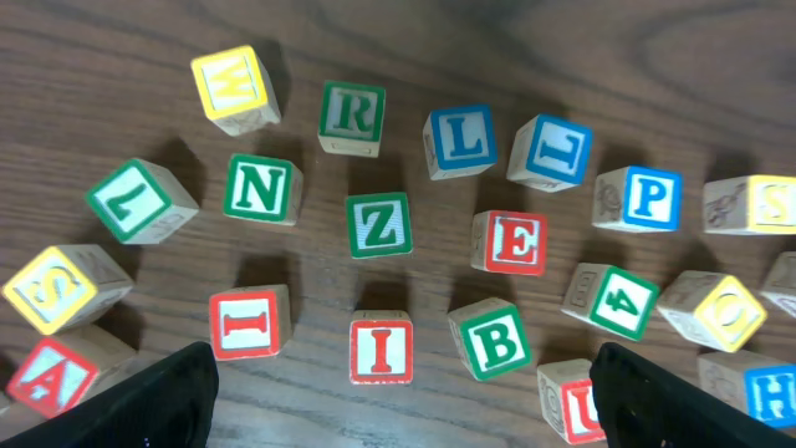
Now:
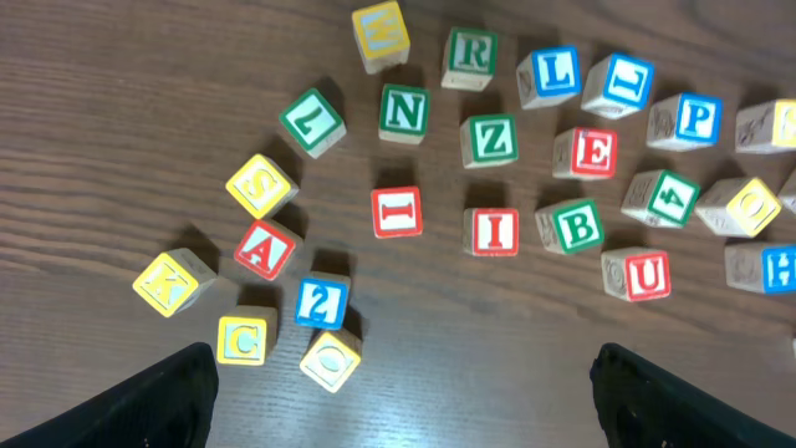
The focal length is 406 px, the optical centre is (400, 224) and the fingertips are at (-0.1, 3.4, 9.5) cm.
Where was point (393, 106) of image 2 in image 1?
[242, 183]
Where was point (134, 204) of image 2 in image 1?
out of view
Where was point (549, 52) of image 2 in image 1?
[454, 113]
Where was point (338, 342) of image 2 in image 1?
out of view
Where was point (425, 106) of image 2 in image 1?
[287, 182]
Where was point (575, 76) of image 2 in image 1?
[489, 143]
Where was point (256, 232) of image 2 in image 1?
[43, 354]
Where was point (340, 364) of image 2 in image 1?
out of view
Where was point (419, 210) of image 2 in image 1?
[279, 320]
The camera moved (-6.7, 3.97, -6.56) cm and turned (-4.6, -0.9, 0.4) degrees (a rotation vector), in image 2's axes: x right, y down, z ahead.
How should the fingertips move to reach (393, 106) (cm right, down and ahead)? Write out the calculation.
Match in image 1: (242, 183)
Lens distortion: small
With the camera's turn undone = (242, 183) rotated by (4.6, 0.9, -0.4) degrees = (247, 151)
Shift in x = 247 − 393 = -146 px
Pixels from centre = 247 − 400 = -153 px
Depth = (focal length × move right − pixels from centre × move ahead) / shift = (406 × (-6.7) − (-153) × (-6.56)) / (-146) = (-2720.2 − 1003.68) / (-146) = -3723.88 / (-146) = 25.5 cm
Right of the camera = (x − centre x) × depth / focal length = (393 − 400) × 25.5 / 406 = -0.4 cm
Down from the camera = (y − centre y) × depth / focal length = (106 − 224) × 25.5 / 406 = -7.4 cm
Offset = (right, down, depth) − fingertips = (-0.4, -7.4, 25.5) − (-0.1, 3.4, 9.5) = (-0.3, -10.8, 16.0) cm
Between the fingers? no
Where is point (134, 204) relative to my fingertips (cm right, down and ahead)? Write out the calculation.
Match in image 1: out of view, so can't triangulate
Depth by eye ≈ 27.6 cm
Right of the camera ≈ -18.3 cm
Down from the camera ≈ -1.4 cm
Offset = (right, down, depth) − fingertips = (-18.3, -1.4, 27.6) − (-0.1, 3.4, 9.5) = (-18.2, -4.8, 18.1) cm
Between the fingers? no
